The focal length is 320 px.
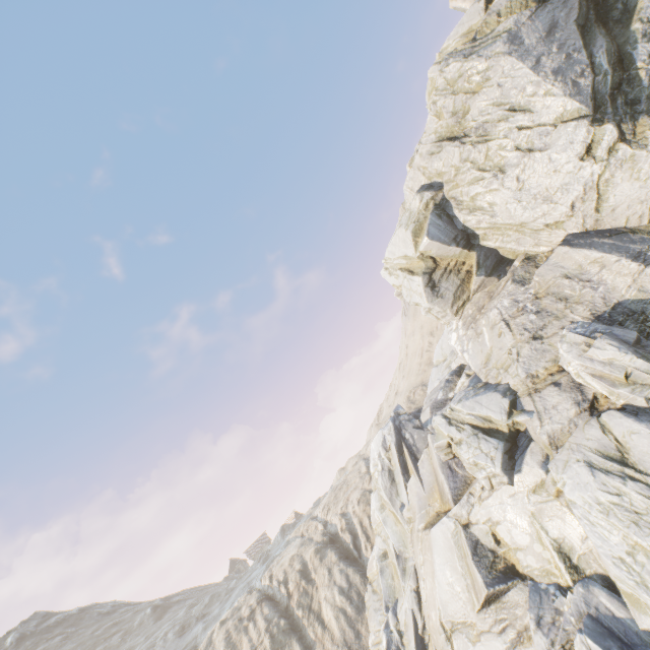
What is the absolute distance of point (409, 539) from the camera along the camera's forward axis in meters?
20.8

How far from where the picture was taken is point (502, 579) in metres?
14.0

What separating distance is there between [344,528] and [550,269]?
2932 centimetres

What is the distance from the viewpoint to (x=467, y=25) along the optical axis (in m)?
21.0

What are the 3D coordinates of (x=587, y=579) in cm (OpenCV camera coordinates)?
(918, 890, 1137)

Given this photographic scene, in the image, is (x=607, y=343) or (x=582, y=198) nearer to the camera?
(x=607, y=343)

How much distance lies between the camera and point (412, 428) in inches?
928

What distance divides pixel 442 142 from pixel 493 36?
550 centimetres

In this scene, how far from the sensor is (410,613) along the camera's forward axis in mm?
18094

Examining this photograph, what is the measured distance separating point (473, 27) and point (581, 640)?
30.9 m

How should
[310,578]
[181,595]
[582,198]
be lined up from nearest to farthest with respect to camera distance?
[582,198], [310,578], [181,595]

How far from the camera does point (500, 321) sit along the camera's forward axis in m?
19.2

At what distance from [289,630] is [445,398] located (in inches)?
890

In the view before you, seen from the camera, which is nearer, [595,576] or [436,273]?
[595,576]

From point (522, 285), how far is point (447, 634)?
59.5ft

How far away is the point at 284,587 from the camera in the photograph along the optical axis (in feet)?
104

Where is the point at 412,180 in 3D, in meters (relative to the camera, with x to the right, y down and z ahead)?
(6.73, -11.08, 24.89)

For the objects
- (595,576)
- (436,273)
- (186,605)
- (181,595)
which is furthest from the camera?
(181,595)

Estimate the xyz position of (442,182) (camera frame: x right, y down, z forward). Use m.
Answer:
(8.13, -9.89, 22.53)

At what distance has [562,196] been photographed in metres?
16.4

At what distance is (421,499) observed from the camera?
20391 mm

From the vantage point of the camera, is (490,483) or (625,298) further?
(490,483)

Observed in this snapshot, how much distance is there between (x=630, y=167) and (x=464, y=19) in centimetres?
1536
